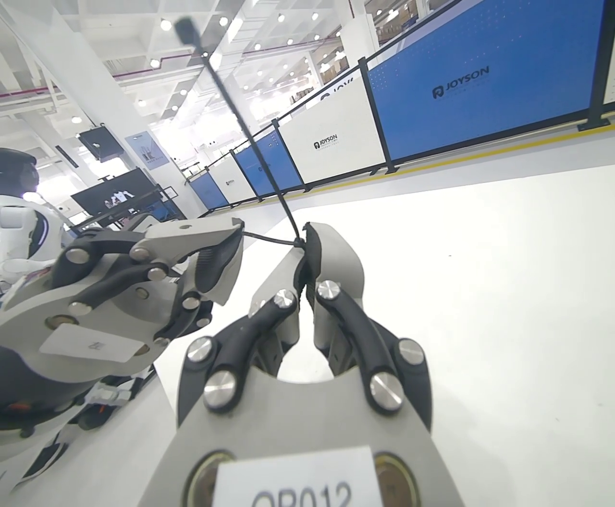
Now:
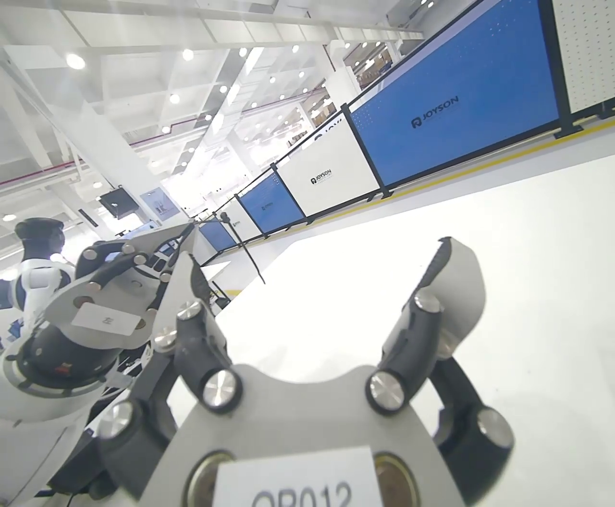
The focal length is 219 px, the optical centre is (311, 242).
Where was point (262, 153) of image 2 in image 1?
[262, 107]
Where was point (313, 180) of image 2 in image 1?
[316, 145]
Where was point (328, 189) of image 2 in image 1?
[331, 156]
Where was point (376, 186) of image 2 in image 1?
[383, 159]
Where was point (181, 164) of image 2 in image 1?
[172, 108]
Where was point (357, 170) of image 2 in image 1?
[365, 139]
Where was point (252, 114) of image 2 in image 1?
[254, 58]
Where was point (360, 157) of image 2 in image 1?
[370, 124]
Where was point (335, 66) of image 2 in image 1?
[354, 12]
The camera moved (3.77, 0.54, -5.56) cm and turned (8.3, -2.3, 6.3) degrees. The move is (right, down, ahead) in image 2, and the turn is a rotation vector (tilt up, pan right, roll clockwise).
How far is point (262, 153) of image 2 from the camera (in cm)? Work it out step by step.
In image 1: (262, 107)
Lens distortion: small
Corrected for the turn = (262, 107) rotated by (-8.3, 2.3, -6.3) degrees = (263, 153)
Shift in x = 263 − 262 = 1 px, too small to triangulate
Depth ≈ 718.7 cm
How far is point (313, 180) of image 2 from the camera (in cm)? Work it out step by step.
In image 1: (316, 145)
Lens distortion: small
Corrected for the turn = (316, 145) rotated by (-8.3, 2.3, -6.3) degrees = (316, 180)
Shift in x = 316 − 313 = 3 px, too small to triangulate
Depth ≈ 282.8 cm
